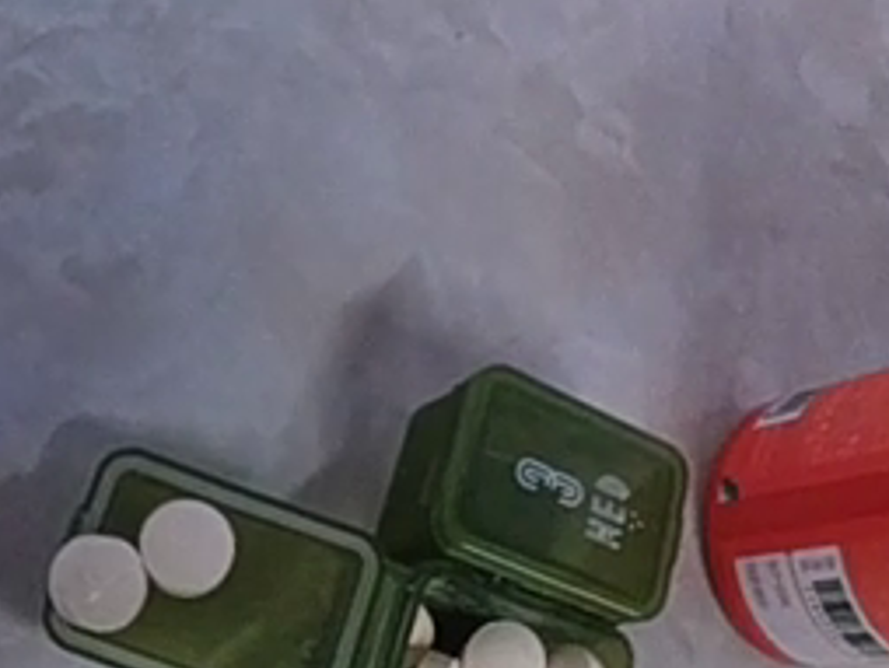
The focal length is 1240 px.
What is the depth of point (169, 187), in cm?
18.6
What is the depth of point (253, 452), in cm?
17.8
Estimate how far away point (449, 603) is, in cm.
17.1
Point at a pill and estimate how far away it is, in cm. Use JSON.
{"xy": [183, 536], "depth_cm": 15.3}
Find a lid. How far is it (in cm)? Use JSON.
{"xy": [271, 641], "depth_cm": 15.3}
